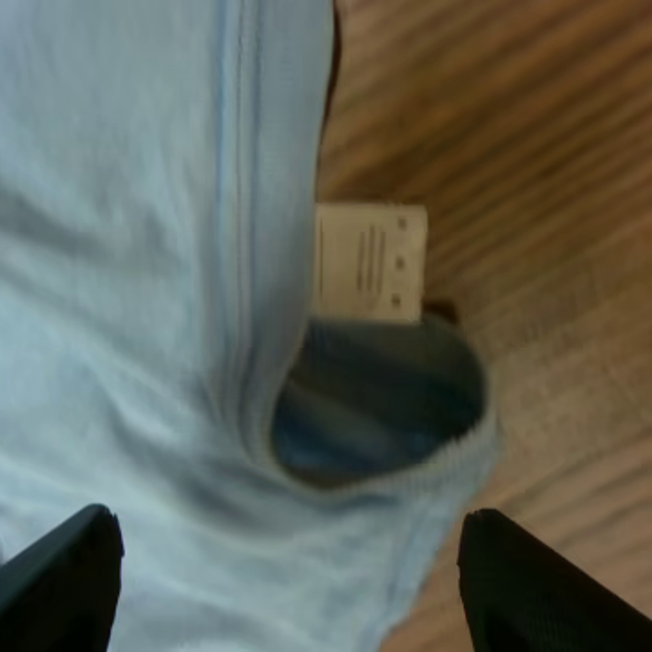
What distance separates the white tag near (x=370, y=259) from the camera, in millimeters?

About 137 mm.

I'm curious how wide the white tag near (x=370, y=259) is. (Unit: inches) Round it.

About 1 in.

